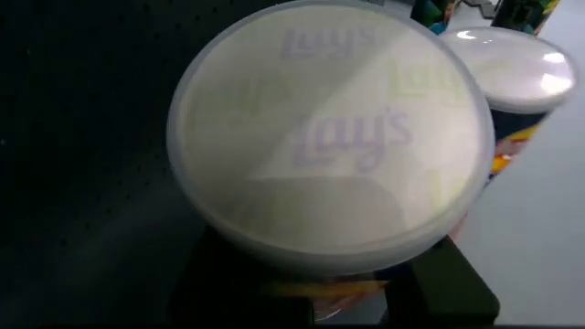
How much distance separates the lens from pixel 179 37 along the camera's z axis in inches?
12.78

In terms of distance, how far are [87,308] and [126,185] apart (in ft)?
0.423

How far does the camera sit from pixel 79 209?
0.311 meters

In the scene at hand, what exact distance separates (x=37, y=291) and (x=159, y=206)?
13.6 centimetres

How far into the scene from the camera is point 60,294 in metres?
0.296

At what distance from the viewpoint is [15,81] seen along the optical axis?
9.22 inches

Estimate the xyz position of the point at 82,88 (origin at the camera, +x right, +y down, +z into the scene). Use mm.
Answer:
(-194, -76, 271)

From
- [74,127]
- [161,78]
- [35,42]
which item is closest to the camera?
[35,42]

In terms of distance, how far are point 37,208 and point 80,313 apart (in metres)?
0.109

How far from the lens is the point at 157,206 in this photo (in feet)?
1.168

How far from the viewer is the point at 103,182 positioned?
0.320 m

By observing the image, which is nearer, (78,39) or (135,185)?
(78,39)

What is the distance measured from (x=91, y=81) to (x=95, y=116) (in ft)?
0.110

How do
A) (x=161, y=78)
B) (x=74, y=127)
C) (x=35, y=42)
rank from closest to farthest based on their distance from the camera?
(x=35, y=42) → (x=74, y=127) → (x=161, y=78)

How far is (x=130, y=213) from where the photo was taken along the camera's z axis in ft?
1.145

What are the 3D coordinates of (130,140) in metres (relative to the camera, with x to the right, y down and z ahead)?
(-0.179, -0.034, 0.325)

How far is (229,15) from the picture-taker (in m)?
0.362

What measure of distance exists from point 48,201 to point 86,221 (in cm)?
4.4

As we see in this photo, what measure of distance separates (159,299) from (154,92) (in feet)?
0.708

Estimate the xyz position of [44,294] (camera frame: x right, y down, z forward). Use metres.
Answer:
(-0.248, 0.123, 0.295)

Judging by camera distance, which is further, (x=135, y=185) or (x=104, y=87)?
(x=135, y=185)

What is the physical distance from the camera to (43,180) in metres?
0.276

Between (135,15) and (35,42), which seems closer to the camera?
(35,42)
